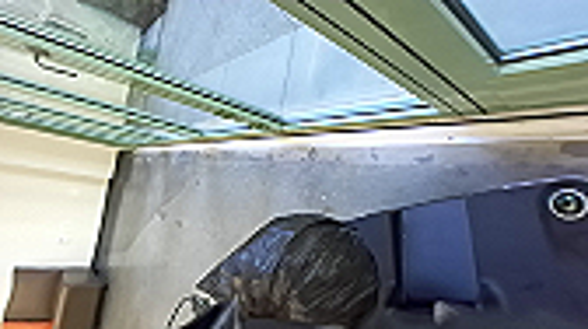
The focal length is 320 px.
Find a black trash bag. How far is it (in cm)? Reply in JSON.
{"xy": [299, 274], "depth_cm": 59.6}
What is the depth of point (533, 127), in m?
0.834
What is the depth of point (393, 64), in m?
0.714
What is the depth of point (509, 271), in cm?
61.0
